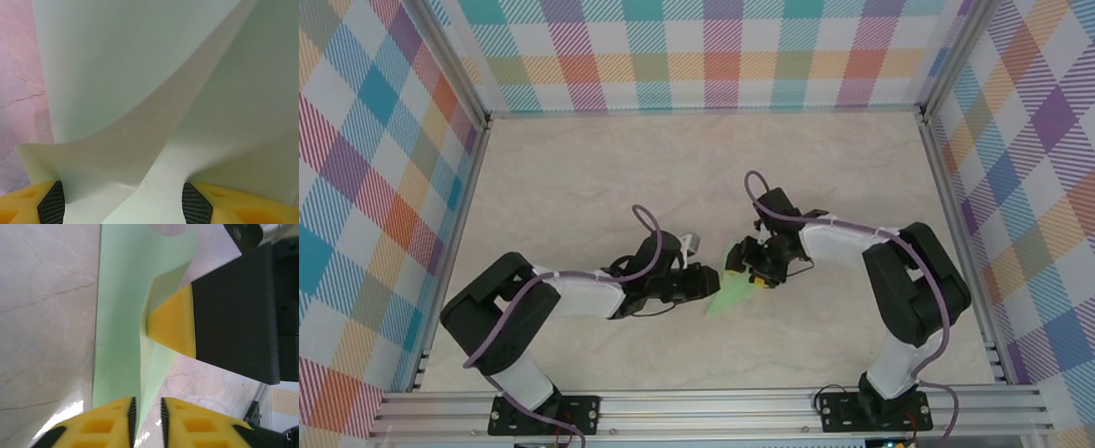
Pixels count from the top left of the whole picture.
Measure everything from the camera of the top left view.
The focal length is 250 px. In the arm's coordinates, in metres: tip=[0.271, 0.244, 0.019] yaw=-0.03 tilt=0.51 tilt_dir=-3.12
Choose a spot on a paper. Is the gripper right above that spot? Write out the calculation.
Paper: at (129, 31)
Going straight down, the gripper lands at: (137, 174)
Gap right in the image: about -0.003 m
Gap up in the image: about 0.058 m
Image right, in the arm's axes = (cos(yaw), sin(yaw)) = (cos(-0.03), sin(-0.03)) = (1.000, -0.030)
Image up, in the arm's axes = (-sin(yaw), cos(yaw)) = (0.030, 1.000)
Move = gap right * image right + gap up * image up = -0.003 * (1.000, -0.030) + 0.058 * (0.030, 1.000) = (-0.001, 0.058) m
Goal = tip + move = (0.271, 0.244) + (-0.001, 0.058) = (0.270, 0.302) m
Distance to move = sqrt((-0.001)^2 + 0.058^2) = 0.058 m
Lined up (within 0.02 m)? 0.058 >= 0.02, so no
